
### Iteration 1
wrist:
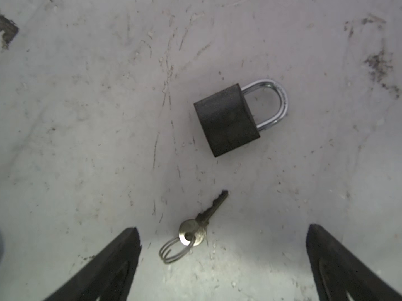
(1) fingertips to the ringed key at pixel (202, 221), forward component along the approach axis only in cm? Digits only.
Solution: 1.7

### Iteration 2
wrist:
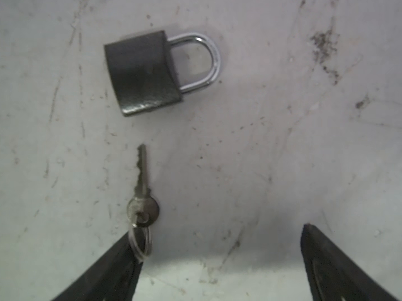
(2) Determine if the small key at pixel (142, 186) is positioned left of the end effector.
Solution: Yes.
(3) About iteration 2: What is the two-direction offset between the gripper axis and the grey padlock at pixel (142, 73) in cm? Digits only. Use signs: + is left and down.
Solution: [3.4, -7.0]
